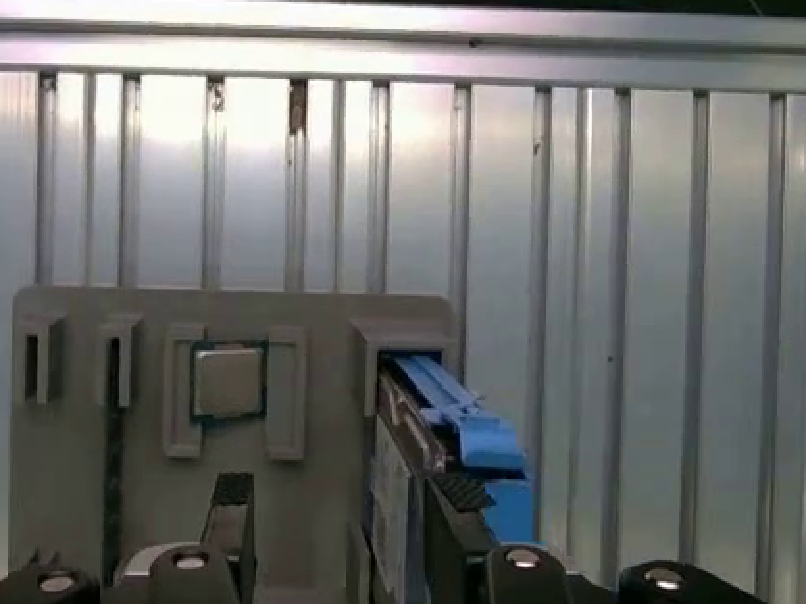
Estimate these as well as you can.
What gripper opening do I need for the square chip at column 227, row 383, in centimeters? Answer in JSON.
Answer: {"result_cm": 3.2}
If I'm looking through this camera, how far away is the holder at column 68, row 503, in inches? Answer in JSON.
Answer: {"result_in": 14.1}
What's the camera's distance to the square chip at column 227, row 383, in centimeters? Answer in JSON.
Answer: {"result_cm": 35.1}
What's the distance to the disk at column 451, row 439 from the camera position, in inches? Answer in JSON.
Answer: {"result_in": 8.9}
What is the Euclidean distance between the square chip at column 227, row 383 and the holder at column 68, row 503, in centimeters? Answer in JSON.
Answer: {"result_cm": 9.6}
